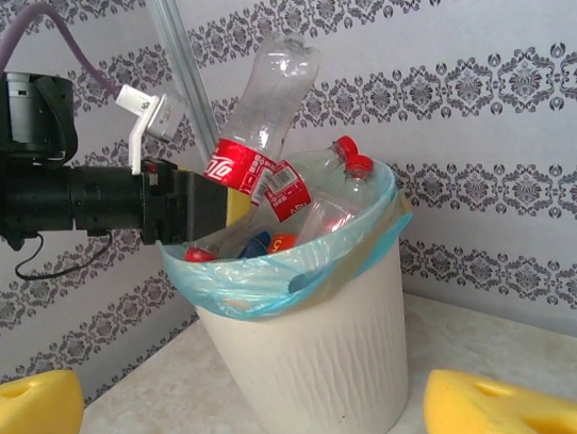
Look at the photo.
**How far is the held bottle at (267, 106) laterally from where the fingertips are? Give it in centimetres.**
1.6 cm to the right

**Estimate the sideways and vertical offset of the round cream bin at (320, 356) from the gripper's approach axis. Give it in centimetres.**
7.1 cm to the right and 22.5 cm down

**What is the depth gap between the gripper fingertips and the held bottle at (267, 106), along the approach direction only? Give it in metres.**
Roughly 0.346 m

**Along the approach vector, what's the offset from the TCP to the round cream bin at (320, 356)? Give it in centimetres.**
Roughly 25.9 cm

